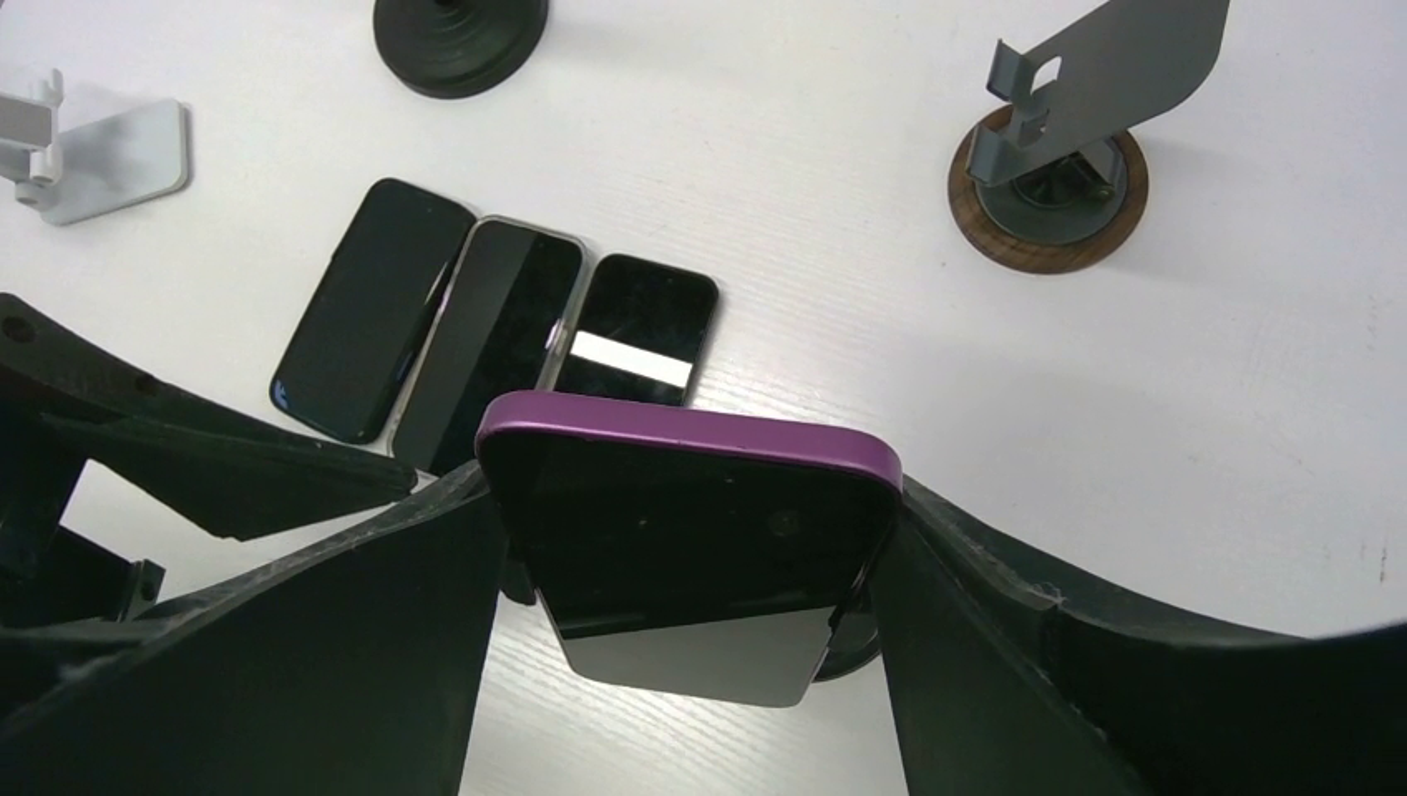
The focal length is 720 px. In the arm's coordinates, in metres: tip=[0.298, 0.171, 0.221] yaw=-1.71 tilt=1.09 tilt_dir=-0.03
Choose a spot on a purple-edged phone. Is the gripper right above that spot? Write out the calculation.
Purple-edged phone: pixel (701, 521)
Where the gripper would land: (686, 482)
Error right in the picture ≈ 0.007 m
Error up in the picture ≈ -0.009 m
Picture right, in the arm's axes = (cos(yaw), sin(yaw)) = (cos(-1.71), sin(-1.71)) = (-0.139, -0.990)
Picture up, in the arm's axes = (-sin(yaw), cos(yaw)) = (0.990, -0.139)
Move = error right × picture right + error up × picture up = 0.007 × (-0.139, -0.990) + (-0.009) × (0.990, -0.139) = (-0.010, -0.006) m
Goal = tip + move = (0.298, 0.171) + (-0.010, -0.006) = (0.288, 0.165) m
Distance to move = √((-0.010)² + (-0.006)²) = 0.012 m
Lined up (within 0.02 m)? 0.012 < 0.02, so yes
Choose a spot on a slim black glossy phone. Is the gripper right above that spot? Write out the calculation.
Slim black glossy phone: pixel (485, 360)
Where the gripper would land: (686, 482)
Error right in the picture ≈ -0.156 m
Error up in the picture ≈ 0.084 m
Picture right, in the arm's axes = (cos(yaw), sin(yaw)) = (cos(-1.71), sin(-1.71)) = (-0.139, -0.990)
Picture up, in the arm's axes = (-sin(yaw), cos(yaw)) = (0.990, -0.139)
Move = error right × picture right + error up × picture up = -0.156 × (-0.139, -0.990) + 0.084 × (0.990, -0.139) = (0.105, 0.143) m
Goal = tip + move = (0.298, 0.171) + (0.105, 0.143) = (0.403, 0.314) m
Distance to move = √(0.105² + 0.143²) = 0.177 m
Lined up (within 0.02 m)? 0.177 ≥ 0.02, so no
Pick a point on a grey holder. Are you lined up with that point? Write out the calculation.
Grey holder: pixel (1140, 50)
Where the gripper would land: (686, 482)
Error right in the picture ≈ 0.144 m
Error up in the picture ≈ 0.164 m
Picture right, in the arm's axes = (cos(yaw), sin(yaw)) = (cos(-1.71), sin(-1.71)) = (-0.139, -0.990)
Picture up, in the arm's axes = (-sin(yaw), cos(yaw)) = (0.990, -0.139)
Move = error right × picture right + error up × picture up = 0.144 × (-0.139, -0.990) + 0.164 × (0.990, -0.139) = (0.142, -0.165) m
Goal = tip + move = (0.298, 0.171) + (0.142, -0.165) = (0.440, 0.006) m
Distance to move = √(0.142² + (-0.165)²) = 0.218 m
Lined up (within 0.02 m)? 0.218 ≥ 0.02, so no
